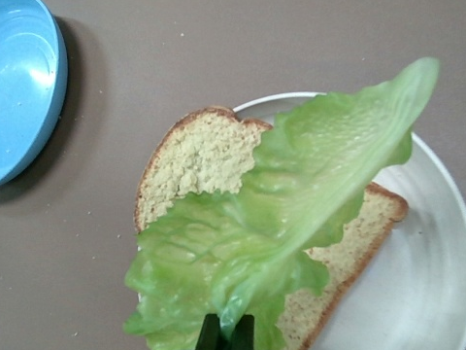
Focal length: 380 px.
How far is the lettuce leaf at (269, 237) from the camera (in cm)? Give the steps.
True size ≈ 15.6 cm
Opposite edges: (148, 345), (431, 94)
Apparent size = √((431 - 148)² + (345 - 94)²) = 378 px
Distance from the camera = focal length · true size / apparent size = 380 · 15.6 / 378 = 15.7 cm
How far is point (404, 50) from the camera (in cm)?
23.0
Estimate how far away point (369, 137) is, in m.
0.149
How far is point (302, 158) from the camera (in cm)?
15.2
